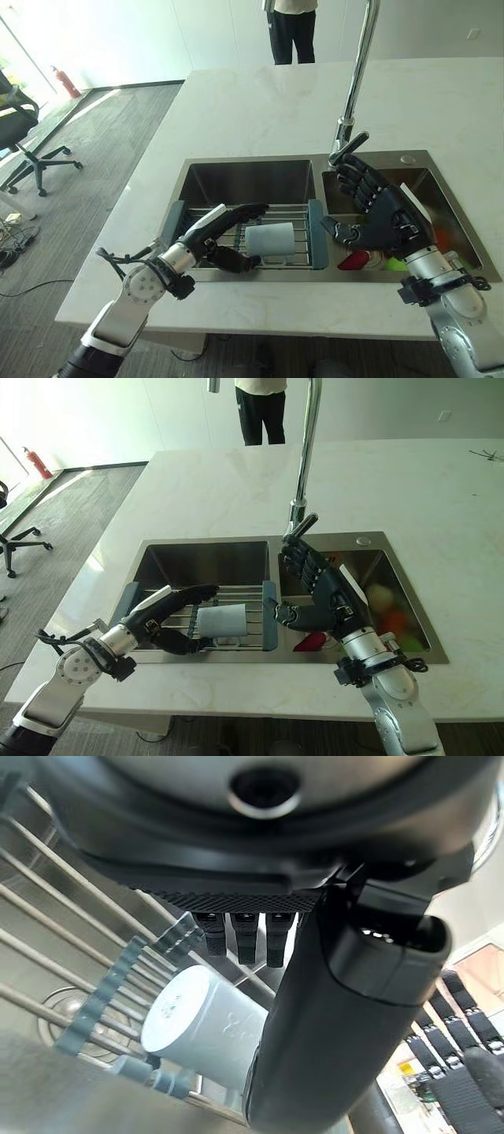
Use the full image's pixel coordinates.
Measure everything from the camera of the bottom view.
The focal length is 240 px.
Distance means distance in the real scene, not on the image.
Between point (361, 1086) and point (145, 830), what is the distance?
0.089m

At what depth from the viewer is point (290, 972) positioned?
0.233 ft

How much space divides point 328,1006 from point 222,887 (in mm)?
39

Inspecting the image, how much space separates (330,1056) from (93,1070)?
0.073 metres

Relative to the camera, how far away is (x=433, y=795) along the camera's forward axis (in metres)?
0.040

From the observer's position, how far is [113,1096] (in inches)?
2.92

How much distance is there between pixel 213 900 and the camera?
3.14 inches

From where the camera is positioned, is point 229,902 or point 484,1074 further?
point 484,1074

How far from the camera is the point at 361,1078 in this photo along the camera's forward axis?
73 millimetres

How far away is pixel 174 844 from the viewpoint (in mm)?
46

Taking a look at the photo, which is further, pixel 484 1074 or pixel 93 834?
pixel 484 1074

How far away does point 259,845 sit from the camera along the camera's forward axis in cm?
4.5

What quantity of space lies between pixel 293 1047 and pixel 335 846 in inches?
2.15

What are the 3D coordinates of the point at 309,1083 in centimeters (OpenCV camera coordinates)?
(1.5, 4.1, 7.7)

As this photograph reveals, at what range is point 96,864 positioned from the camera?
5.2 centimetres

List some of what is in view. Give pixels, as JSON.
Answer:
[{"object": "white cup", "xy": [206, 1029]}]

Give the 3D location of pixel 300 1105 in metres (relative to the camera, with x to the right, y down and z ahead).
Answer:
(0.013, 0.053, 0.084)

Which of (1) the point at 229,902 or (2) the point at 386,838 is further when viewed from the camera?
(1) the point at 229,902
